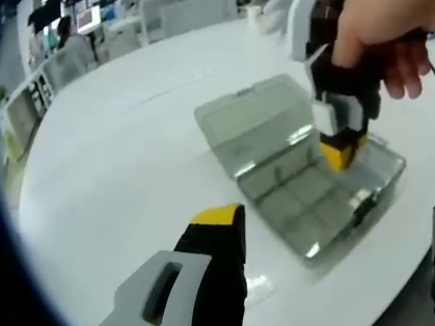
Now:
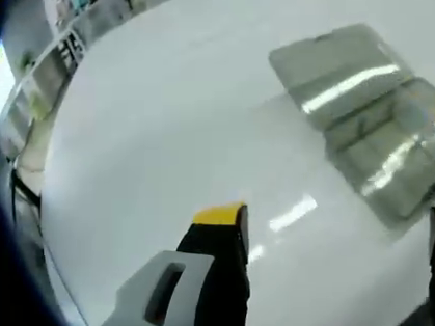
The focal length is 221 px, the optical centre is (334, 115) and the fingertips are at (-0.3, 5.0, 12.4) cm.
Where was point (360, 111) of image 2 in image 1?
[273, 159]
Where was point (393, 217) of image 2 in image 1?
[315, 257]
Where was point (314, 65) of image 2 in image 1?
[234, 119]
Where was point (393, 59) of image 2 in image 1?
[312, 105]
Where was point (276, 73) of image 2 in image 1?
[201, 128]
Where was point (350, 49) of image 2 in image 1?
[269, 100]
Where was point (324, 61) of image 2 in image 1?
[244, 114]
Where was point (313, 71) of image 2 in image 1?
[232, 124]
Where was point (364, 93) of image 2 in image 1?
[280, 141]
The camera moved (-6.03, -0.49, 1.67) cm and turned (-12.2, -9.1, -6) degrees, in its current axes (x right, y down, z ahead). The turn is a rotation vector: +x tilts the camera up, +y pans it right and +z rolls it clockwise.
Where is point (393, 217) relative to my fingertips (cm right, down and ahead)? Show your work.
In image 1: (315, 257)
Lens distortion: too large to triangulate
Depth by eye ≈ 16.4 cm
Right of the camera ≈ 4.9 cm
Down from the camera ≈ 8.4 cm
From the fingertips = (right, down, depth) − fingertips = (4.9, 8.4, 16.4) − (-0.3, 5.0, 12.4) = (5.2, 3.4, 4.0) cm
Would the fingertips close on that exact spot? no
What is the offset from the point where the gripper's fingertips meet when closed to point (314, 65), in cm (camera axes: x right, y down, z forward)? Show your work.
In image 1: (234, 119)
Lens distortion: too large to triangulate
Depth by eye ≈ 26.9 cm
Right of the camera ≈ -2.6 cm
Down from the camera ≈ -6.1 cm
From the fingertips = (right, down, depth) − fingertips = (-2.6, -6.1, 26.9) − (-0.3, 5.0, 12.4) = (-2.3, -11.1, 14.5) cm
Would the fingertips close on that exact spot? no
